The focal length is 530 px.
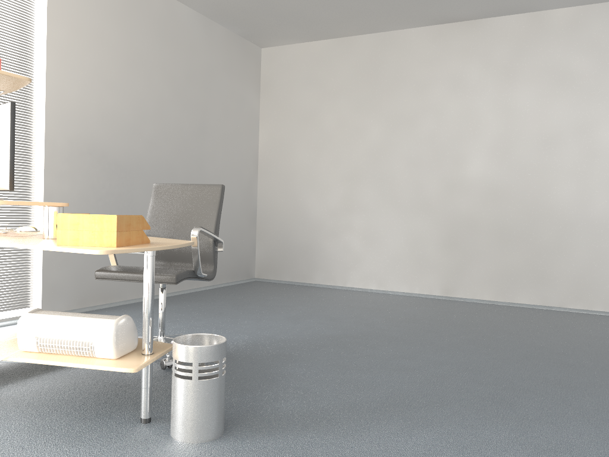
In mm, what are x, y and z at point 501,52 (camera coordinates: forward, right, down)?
(5479, 2042, -1826)

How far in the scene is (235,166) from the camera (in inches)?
251

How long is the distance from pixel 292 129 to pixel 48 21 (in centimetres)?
315

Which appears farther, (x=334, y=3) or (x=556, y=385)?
(x=334, y=3)

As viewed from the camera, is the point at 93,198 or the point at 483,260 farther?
the point at 483,260

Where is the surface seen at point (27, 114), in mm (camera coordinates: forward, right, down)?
(3995, -2097, -863)

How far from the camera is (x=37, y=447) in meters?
1.90

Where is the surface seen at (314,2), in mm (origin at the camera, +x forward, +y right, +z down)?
(5255, 104, -2255)

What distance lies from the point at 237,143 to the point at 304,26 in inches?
61.0

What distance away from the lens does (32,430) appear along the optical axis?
205cm

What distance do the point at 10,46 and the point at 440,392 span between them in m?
3.75

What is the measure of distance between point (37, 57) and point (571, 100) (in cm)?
482

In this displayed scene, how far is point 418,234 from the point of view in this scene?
5.88 meters

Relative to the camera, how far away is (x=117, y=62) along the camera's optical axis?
184 inches

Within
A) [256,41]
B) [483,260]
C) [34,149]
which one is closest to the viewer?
[34,149]

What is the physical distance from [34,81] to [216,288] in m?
2.89

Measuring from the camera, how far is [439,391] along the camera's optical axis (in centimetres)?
267

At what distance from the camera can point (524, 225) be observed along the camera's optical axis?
539cm

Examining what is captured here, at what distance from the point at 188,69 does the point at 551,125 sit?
374 centimetres

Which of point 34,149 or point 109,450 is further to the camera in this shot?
point 34,149

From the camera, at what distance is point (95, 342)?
205 cm

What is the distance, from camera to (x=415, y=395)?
2592 mm

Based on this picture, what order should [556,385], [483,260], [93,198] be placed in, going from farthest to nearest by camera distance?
[483,260], [93,198], [556,385]
